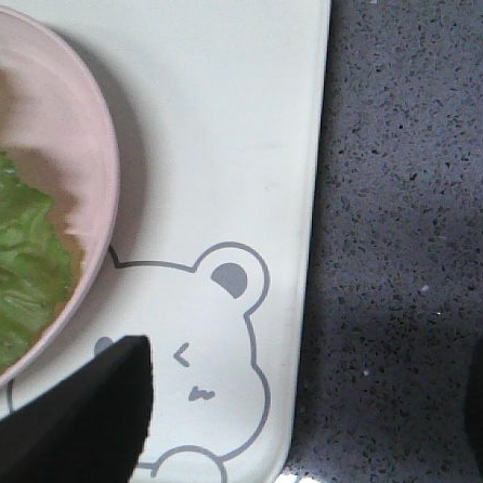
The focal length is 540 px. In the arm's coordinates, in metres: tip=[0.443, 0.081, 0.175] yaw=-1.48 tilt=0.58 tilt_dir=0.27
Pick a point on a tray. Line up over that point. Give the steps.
Tray: at (210, 83)
Going straight down, the gripper lands at: (338, 365)
Gap right in the image ~ -0.062 m
Gap up in the image ~ 0.131 m
Image right, in the arm's axes = (cos(yaw), sin(yaw)) = (cos(-1.48), sin(-1.48)) = (0.091, -0.996)
Image up, in the arm's axes = (-sin(yaw), cos(yaw)) = (0.996, 0.091)
Move = gap right * image right + gap up * image up = -0.062 * (0.091, -0.996) + 0.131 * (0.996, 0.091) = (0.125, 0.074) m
Goal = tip + move = (0.443, 0.081) + (0.125, 0.074) = (0.568, 0.155) m
Distance to move = sqrt(0.125**2 + 0.074**2) = 0.145 m
Lined up to begin with (within 0.02 m)? 0.145 >= 0.02, so no
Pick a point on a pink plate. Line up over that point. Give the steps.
Pink plate: at (41, 107)
Going straight down, the gripper lands at: (338, 365)
Gap right in the image ~ -0.143 m
Gap up in the image ~ 0.118 m
Image right, in the arm's axes = (cos(yaw), sin(yaw)) = (cos(-1.48), sin(-1.48)) = (0.091, -0.996)
Image up, in the arm's axes = (-sin(yaw), cos(yaw)) = (0.996, 0.091)
Move = gap right * image right + gap up * image up = -0.143 * (0.091, -0.996) + 0.118 * (0.996, 0.091) = (0.105, 0.153) m
Goal = tip + move = (0.443, 0.081) + (0.105, 0.153) = (0.548, 0.234) m
Distance to move = sqrt(0.105**2 + 0.153**2) = 0.186 m
Lined up to begin with (within 0.02 m)? 0.186 >= 0.02, so no
